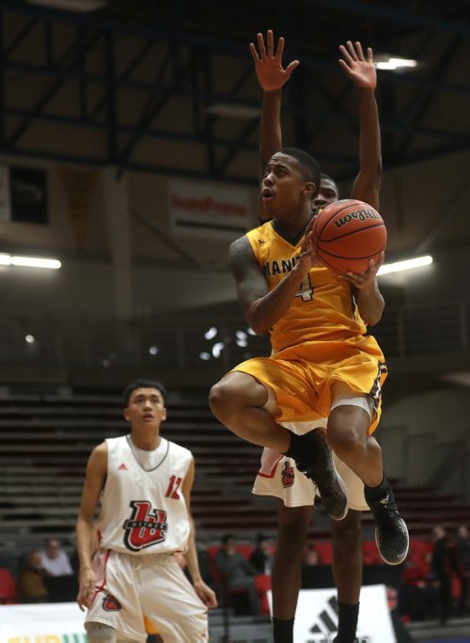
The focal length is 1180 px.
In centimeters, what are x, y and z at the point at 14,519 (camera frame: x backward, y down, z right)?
(-1820, 305, -340)

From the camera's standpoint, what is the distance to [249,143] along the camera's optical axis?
25484 mm

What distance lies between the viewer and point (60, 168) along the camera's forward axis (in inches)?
918

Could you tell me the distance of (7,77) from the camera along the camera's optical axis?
73.8ft

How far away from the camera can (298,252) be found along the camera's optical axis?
539 centimetres

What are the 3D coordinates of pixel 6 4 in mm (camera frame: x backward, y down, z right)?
(-16688, -4488, -3238)

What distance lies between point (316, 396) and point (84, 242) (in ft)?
60.8

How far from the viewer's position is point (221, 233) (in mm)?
24781

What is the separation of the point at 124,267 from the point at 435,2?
8050 millimetres

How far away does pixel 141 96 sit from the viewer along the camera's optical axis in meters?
24.0

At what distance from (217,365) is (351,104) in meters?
6.63

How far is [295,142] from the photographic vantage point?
24.8 meters

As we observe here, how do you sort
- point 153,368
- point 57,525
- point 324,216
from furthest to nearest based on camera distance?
1. point 153,368
2. point 57,525
3. point 324,216

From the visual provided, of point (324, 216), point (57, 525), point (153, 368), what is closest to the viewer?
point (324, 216)

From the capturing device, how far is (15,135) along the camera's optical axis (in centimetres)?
2238

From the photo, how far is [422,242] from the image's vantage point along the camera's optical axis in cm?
2422

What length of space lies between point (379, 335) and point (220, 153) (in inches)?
218

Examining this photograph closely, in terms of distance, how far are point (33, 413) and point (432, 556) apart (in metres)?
8.62

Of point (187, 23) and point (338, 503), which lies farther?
point (187, 23)

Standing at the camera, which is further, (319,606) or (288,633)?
(319,606)

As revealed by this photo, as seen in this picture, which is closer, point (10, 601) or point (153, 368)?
point (10, 601)

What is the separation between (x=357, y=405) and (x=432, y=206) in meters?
19.7

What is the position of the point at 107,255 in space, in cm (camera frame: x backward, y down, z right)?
(-2350, -132, -254)
